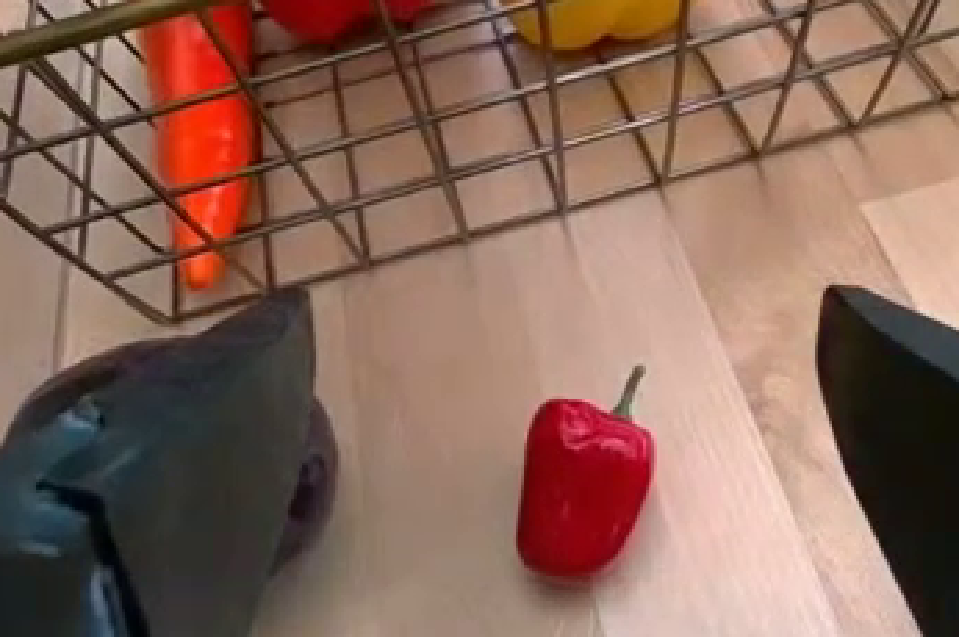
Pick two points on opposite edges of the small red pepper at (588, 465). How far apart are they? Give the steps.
True size ≈ 3.6 cm
Endpoints: (578, 579), (595, 403)
Size in pixels = sqrt((595 - 578)^2 + (579 - 403)^2) = 177 px
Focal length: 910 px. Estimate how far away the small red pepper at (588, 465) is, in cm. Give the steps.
Distance = focal length * true size / size in pixels = 910 * 3.6 / 177 = 18.5 cm
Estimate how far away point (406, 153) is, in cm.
28.1
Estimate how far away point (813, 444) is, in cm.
20.4
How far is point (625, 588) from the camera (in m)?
0.193
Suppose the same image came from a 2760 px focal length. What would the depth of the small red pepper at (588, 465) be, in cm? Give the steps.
Distance = focal length * true size / size in pixels = 2760 * 3.6 / 177 = 56.1 cm
